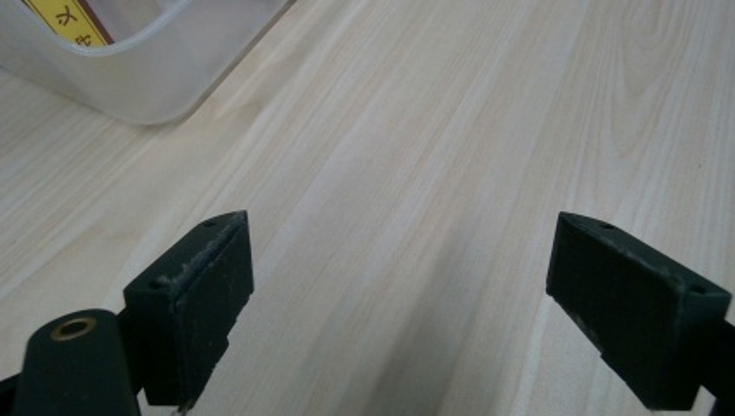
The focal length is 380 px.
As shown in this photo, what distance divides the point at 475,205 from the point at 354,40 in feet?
0.381

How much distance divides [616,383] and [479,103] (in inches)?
5.21

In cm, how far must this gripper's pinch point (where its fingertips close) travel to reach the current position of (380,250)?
4.1

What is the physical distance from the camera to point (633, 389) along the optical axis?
0.234 ft

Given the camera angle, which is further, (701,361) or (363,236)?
(363,236)

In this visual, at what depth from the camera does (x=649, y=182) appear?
16.9 cm

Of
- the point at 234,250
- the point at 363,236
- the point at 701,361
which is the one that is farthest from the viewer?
the point at 363,236

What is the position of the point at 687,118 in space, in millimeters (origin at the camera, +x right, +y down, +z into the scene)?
(159, -45, 186)

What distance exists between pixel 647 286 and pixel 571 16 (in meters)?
0.211

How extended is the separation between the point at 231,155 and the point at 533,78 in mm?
158

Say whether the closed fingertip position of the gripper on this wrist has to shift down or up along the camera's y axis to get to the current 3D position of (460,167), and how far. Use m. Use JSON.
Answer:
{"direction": "up", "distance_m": 0.026}

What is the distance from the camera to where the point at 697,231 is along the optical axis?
15.8 centimetres

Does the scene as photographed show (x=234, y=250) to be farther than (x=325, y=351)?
No

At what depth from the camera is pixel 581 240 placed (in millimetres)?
83

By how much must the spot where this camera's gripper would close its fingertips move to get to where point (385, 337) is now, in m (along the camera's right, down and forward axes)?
(-0.003, 0.040, 0.024)

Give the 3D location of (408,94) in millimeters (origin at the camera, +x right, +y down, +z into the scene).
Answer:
(21, -58, 191)

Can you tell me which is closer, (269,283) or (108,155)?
(269,283)

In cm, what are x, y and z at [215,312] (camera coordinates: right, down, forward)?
(-3.0, 2.1, 7.5)

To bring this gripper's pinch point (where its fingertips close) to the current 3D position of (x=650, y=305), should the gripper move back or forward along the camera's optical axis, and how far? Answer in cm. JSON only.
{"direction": "back", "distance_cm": 4.7}

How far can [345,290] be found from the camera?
145 millimetres

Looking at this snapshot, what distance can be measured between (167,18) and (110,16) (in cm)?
4.3

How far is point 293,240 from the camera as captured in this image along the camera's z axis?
0.506 feet

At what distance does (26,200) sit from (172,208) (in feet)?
0.208

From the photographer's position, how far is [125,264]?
5.83 inches

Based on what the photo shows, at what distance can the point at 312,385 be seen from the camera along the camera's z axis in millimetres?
130

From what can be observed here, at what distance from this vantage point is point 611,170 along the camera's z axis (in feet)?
0.562

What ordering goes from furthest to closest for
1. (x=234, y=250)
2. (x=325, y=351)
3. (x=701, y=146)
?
(x=701, y=146)
(x=325, y=351)
(x=234, y=250)
